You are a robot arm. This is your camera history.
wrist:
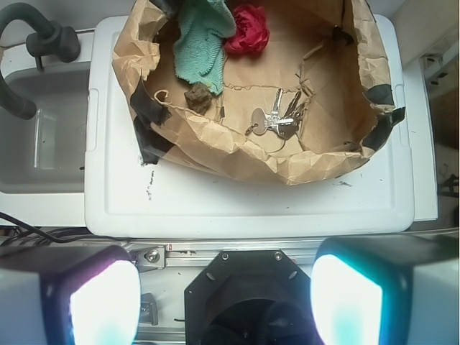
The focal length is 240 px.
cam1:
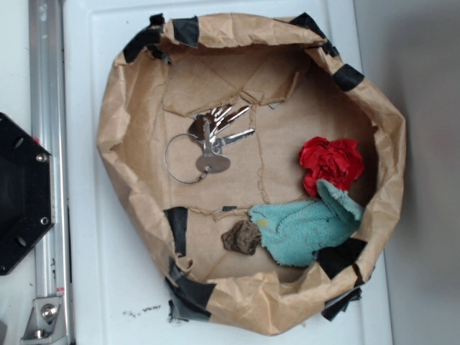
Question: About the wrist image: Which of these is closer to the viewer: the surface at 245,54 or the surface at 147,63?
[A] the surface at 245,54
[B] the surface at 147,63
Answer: [B]

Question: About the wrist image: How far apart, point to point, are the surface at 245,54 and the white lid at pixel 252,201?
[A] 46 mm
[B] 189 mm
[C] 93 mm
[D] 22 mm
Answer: [B]

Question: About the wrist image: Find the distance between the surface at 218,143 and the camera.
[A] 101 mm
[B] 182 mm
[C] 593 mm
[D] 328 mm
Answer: [B]

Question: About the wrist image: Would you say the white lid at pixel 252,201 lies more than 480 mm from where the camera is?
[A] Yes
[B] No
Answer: [B]

